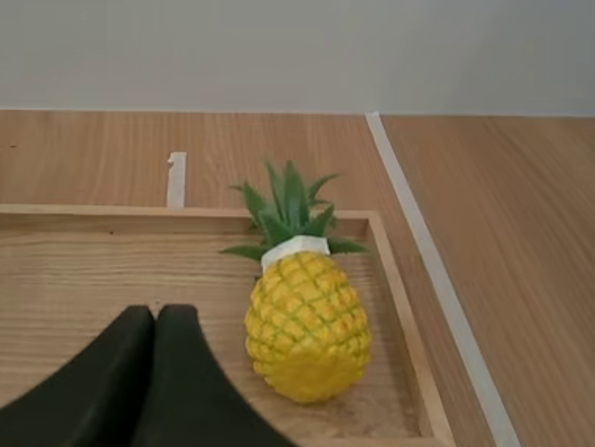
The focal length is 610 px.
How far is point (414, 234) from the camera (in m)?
0.408
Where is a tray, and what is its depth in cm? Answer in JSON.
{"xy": [30, 278], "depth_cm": 35.4}
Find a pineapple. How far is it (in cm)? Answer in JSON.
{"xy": [306, 320], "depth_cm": 26.5}
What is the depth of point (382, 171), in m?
0.462
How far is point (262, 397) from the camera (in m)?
0.297
